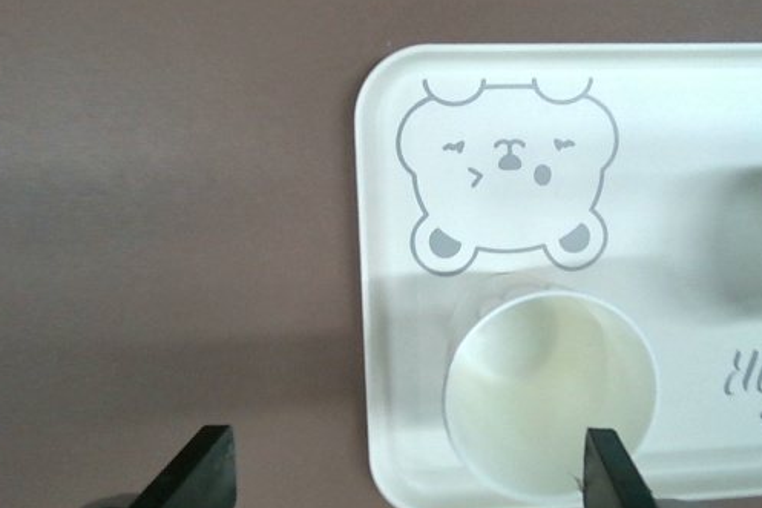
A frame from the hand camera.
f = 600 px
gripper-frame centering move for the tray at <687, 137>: 125 mm to the right, 98 mm up
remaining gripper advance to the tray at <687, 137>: 127 mm
